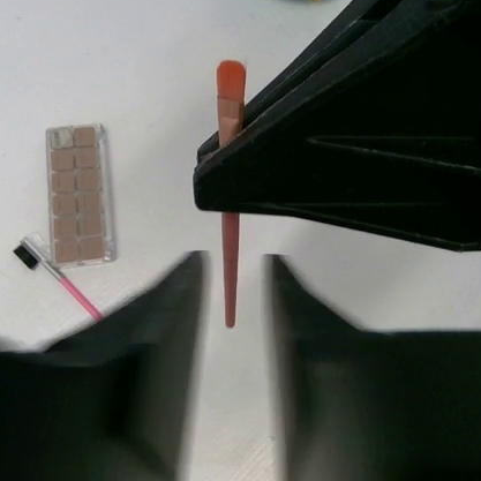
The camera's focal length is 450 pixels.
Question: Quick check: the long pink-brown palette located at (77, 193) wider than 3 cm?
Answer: yes

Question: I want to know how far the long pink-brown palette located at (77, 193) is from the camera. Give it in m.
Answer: The distance between the lens and the long pink-brown palette located at (77, 193) is 0.395 m.

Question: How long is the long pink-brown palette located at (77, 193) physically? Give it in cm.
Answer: Along its longest axis, the long pink-brown palette located at (77, 193) measures 12.6 cm.

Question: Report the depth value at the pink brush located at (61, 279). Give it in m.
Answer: Along the camera's viewing axis, the pink brush located at (61, 279) is 0.377 m out.

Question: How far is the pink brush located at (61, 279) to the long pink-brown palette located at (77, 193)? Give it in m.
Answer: The long pink-brown palette located at (77, 193) lies at a distance from the pink brush located at (61, 279) of about 0.076 m.

